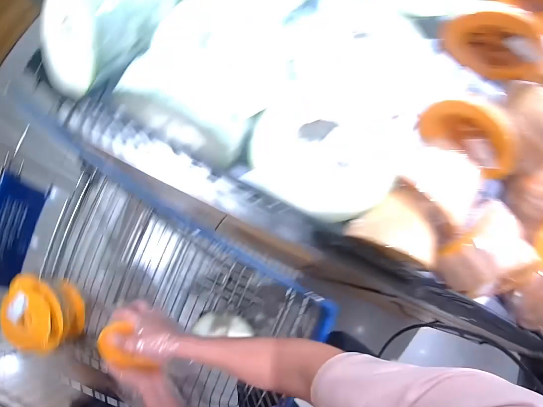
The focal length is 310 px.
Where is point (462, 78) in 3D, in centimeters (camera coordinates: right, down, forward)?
(30.6, -21.6, 39.9)

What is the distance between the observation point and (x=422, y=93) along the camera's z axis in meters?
0.391

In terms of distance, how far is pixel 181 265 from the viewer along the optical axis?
29.58 inches

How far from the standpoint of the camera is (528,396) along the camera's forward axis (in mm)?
129

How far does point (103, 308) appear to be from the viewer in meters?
0.676

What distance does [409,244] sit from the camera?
1.131 feet

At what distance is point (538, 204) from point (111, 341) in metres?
0.792

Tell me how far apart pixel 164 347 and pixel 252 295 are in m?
0.354

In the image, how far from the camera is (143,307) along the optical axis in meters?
0.508

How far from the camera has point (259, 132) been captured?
35.6cm

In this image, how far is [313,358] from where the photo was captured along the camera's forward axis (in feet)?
1.070

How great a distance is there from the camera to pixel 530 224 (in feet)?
1.311

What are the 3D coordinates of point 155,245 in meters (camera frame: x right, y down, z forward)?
(-0.296, 0.102, 0.731)

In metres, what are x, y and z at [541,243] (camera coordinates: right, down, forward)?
(0.512, 0.066, 0.408)
